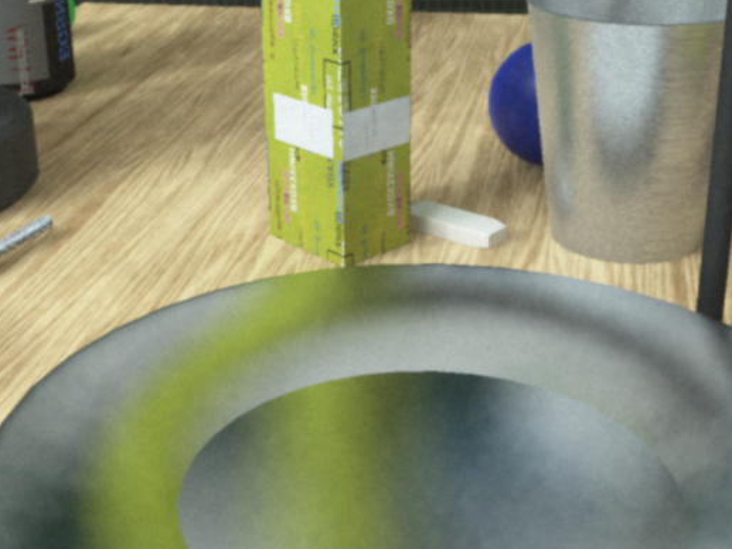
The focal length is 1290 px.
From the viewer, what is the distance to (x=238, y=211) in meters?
0.525

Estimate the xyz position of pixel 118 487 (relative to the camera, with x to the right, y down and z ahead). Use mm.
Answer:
(-63, 54, 324)

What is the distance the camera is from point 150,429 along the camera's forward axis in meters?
0.351

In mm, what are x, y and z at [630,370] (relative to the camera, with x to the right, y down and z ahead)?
(77, 28, 378)

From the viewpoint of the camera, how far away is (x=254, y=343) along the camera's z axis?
392mm

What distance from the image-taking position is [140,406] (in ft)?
1.173

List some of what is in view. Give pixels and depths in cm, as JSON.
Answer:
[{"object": "plate", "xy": [435, 486], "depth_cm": 33.4}, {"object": "USB stick", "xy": [456, 225], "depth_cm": 49.0}, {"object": "cup", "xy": [627, 112], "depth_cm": 44.2}]

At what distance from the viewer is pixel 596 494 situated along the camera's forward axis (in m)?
0.330

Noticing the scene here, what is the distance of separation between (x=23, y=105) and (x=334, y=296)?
0.208 m

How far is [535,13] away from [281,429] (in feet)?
0.606

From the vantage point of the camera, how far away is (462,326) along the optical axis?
15.89 inches

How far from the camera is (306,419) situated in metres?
0.365

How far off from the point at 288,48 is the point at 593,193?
0.397ft

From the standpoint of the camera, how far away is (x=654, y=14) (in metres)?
0.498
